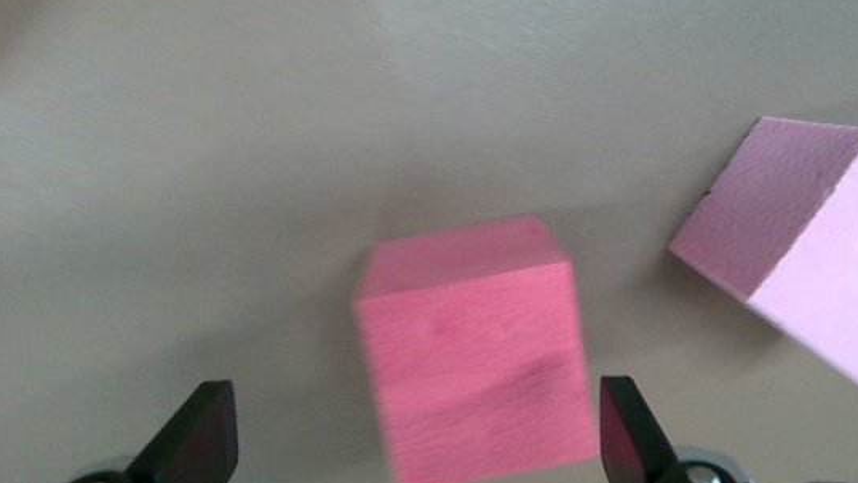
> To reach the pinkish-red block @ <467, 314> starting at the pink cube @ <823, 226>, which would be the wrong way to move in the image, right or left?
right
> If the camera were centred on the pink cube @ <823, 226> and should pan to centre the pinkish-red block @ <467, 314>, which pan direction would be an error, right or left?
right
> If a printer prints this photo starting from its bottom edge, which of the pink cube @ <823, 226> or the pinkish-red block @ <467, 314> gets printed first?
the pinkish-red block
